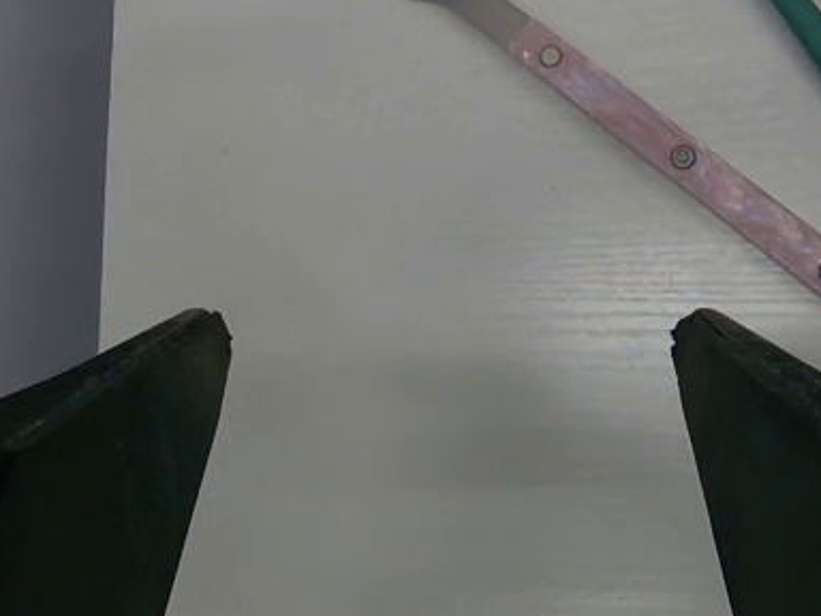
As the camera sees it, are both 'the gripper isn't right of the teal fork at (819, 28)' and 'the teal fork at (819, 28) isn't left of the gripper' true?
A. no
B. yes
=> B
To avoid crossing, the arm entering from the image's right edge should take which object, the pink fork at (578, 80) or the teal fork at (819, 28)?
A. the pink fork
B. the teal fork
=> B
